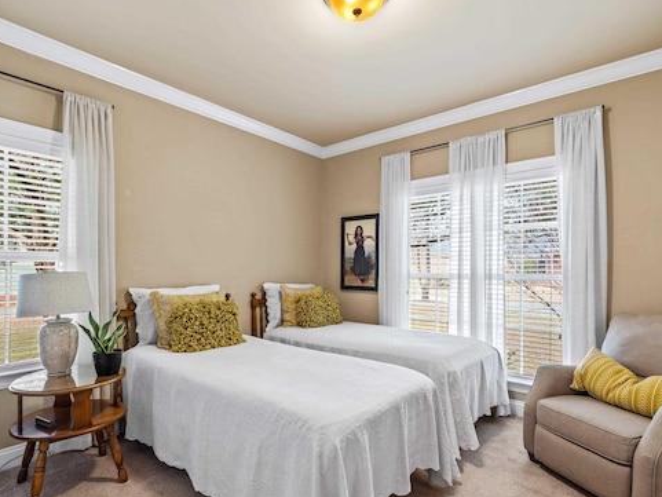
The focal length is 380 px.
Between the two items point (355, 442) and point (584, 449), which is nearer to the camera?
point (355, 442)

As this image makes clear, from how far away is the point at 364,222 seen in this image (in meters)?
4.49

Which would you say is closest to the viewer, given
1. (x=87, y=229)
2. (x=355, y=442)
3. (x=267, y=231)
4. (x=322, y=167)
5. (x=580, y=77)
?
(x=355, y=442)

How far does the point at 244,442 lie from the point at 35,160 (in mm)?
2384

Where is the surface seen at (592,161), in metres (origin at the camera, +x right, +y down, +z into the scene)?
(2.03, -0.67, 3.03)

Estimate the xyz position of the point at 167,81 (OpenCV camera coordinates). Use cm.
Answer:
(-137, -138, 318)

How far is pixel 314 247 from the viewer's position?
482 centimetres

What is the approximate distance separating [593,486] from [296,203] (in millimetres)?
3654

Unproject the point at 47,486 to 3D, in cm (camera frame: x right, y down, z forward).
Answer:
(-167, 140, 210)

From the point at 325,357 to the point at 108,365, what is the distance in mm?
1372

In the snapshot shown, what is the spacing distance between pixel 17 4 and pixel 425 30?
2492 mm

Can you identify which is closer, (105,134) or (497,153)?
(105,134)

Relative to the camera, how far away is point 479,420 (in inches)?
125

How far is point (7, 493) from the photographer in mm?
2036

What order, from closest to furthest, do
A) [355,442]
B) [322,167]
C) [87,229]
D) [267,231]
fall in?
[355,442] < [87,229] < [267,231] < [322,167]

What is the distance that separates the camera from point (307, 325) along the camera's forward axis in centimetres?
382

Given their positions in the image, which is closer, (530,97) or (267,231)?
(530,97)

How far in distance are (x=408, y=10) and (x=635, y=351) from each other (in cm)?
260

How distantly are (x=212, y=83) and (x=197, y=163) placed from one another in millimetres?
720

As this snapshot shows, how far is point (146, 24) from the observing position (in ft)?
7.99

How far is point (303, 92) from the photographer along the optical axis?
3.40 meters

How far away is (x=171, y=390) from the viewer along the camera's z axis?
223 centimetres

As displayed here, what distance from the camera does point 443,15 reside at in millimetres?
2393
